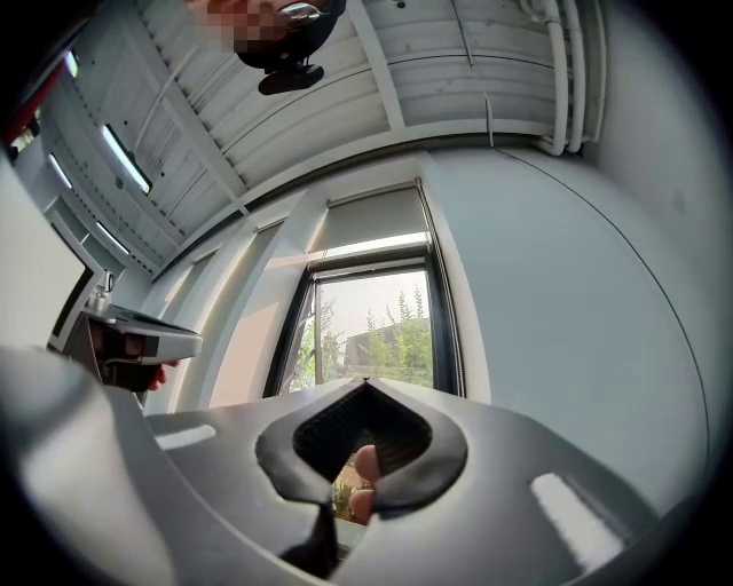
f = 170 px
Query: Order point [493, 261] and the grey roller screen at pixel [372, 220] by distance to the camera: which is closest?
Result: Point [493, 261]
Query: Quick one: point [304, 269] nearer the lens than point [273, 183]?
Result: Yes
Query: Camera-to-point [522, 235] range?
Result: ~0.394 m
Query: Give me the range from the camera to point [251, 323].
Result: ~0.618 m
